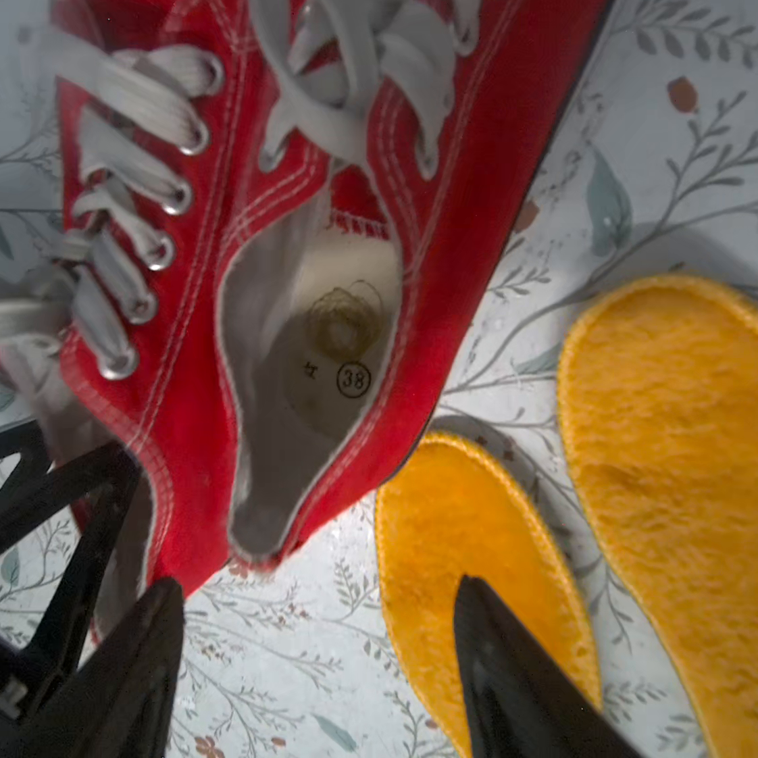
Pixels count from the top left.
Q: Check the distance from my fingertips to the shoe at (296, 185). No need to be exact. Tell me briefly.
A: My estimate: 82 mm.
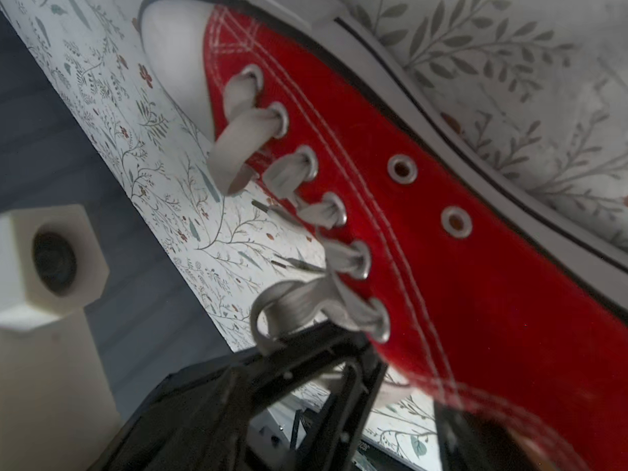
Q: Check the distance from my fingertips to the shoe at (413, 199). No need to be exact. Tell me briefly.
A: My estimate: 52 mm.
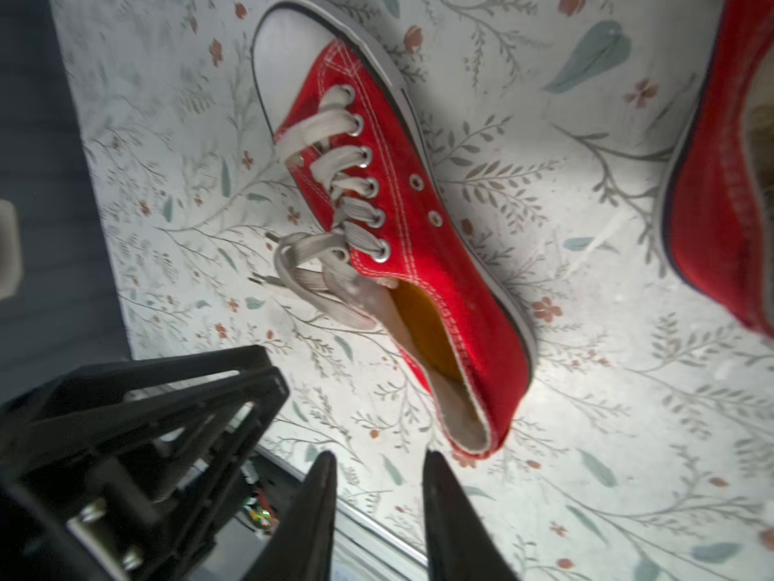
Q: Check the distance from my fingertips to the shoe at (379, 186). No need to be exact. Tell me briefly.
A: My estimate: 111 mm.
